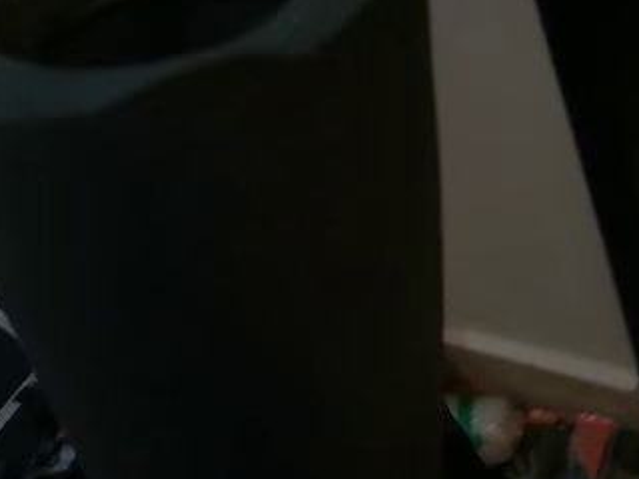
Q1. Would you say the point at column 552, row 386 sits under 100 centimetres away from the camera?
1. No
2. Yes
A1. 2.

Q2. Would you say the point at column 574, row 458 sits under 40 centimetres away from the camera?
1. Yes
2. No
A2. 2.

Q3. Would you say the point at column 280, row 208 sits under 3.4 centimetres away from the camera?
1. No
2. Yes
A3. 1.

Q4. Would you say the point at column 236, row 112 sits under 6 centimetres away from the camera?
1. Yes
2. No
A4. 1.

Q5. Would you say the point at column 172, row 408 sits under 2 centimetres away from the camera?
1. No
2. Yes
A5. 1.

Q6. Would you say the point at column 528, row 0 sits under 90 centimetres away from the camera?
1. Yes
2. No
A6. 1.

